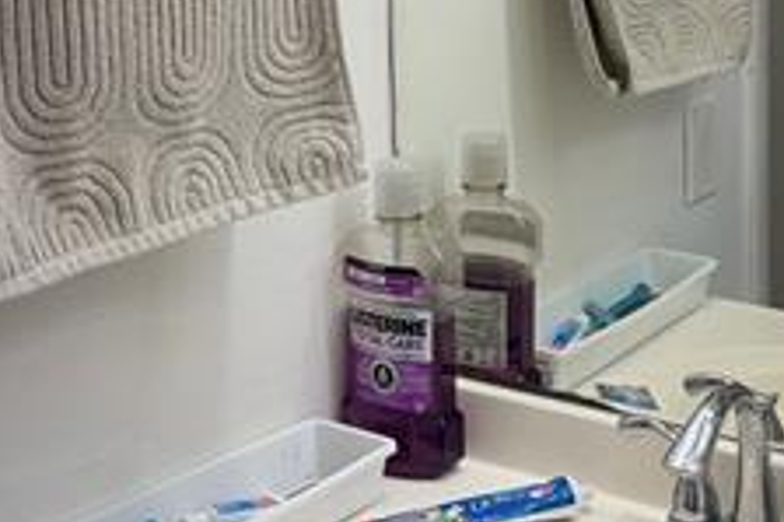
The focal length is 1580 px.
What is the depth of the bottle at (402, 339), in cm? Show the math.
Opposite edges: (386, 163), (408, 479)
True size ≈ 26.7 cm
Apparent size = sqrt((408 - 386)^2 + (479 - 163)^2) = 317 px
Depth = focal length * true size / apparent size = 1580 * 26.7 / 317 = 133.1 cm
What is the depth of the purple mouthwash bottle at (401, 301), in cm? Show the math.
Opposite edges: (385, 163), (406, 479)
True size ≈ 26.6 cm
Apparent size = sqrt((406 - 385)^2 + (479 - 163)^2) = 317 px
Depth = focal length * true size / apparent size = 1580 * 26.6 / 317 = 132.6 cm
